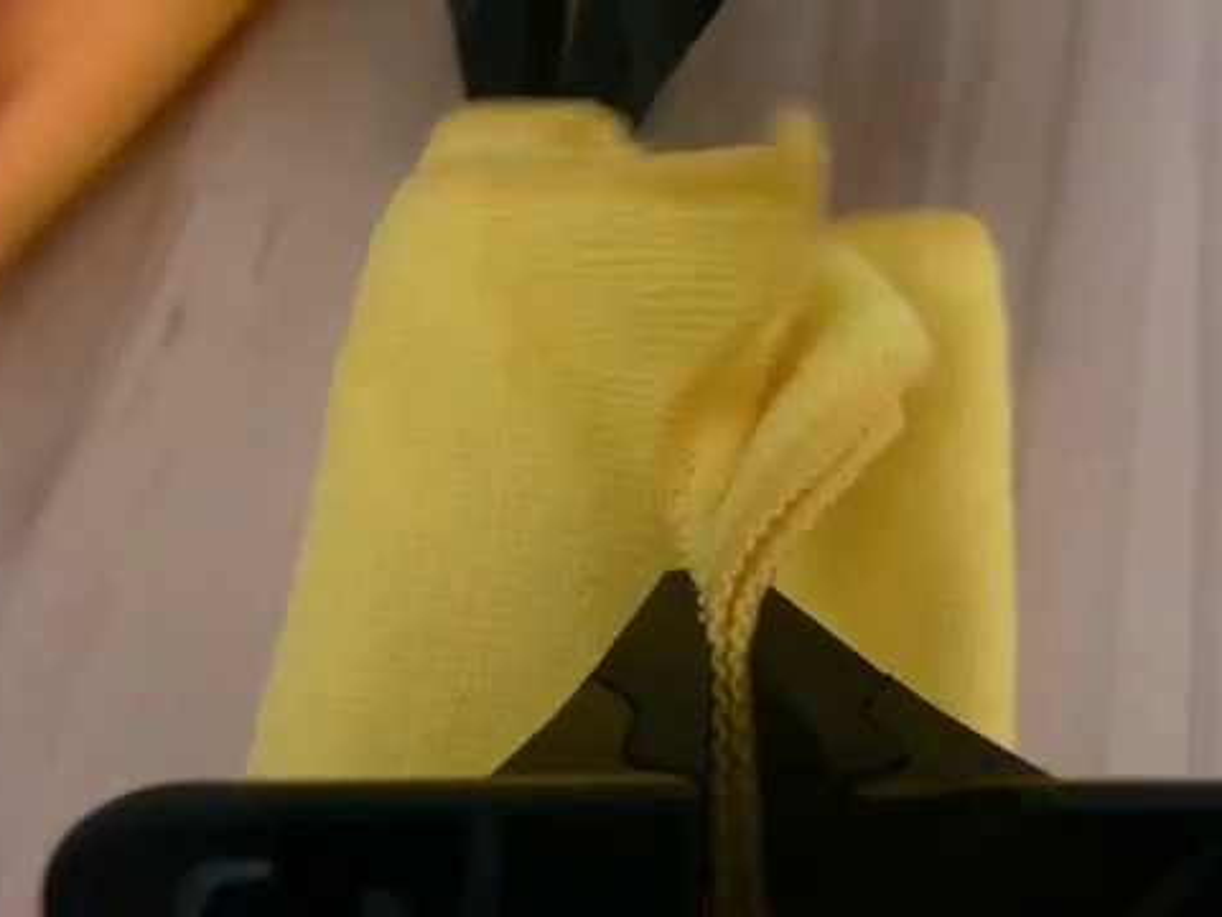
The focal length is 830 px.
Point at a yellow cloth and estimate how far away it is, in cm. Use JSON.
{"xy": [668, 380], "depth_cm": 11.2}
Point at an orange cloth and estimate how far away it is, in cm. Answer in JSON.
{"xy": [1, 90], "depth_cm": 14.1}
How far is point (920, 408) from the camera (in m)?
0.121
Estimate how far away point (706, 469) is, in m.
0.112
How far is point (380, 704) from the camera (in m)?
0.108
